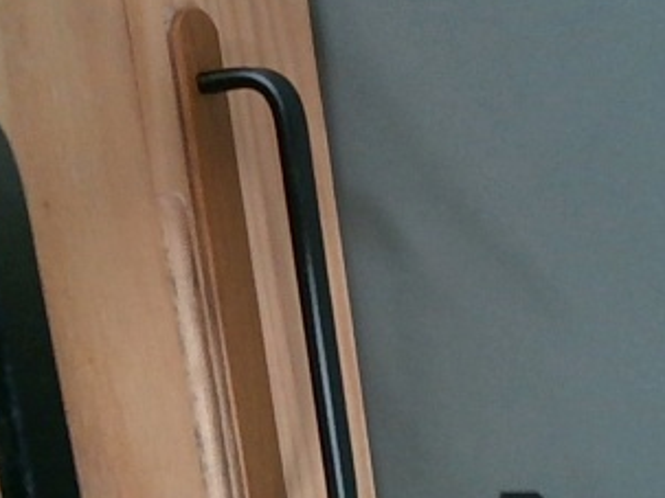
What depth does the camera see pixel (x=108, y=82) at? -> 8.9 inches.
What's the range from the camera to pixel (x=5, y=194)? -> 5.4 inches.
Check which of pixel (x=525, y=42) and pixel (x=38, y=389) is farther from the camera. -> Pixel (x=525, y=42).
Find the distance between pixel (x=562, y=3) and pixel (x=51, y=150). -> 9.6 inches.
